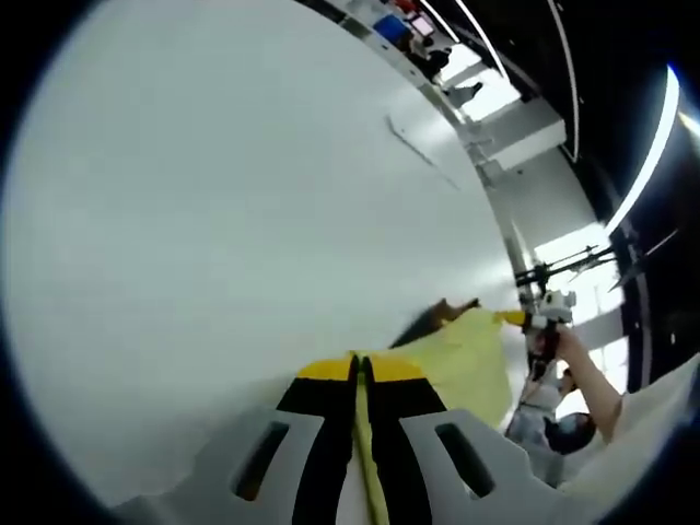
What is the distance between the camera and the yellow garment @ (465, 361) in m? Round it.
About 0.22m.

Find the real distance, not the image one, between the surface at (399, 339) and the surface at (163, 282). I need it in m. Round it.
About 0.16m.

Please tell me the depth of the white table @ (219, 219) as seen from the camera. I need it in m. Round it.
About 0.10m.

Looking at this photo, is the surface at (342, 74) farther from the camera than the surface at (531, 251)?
Nope.

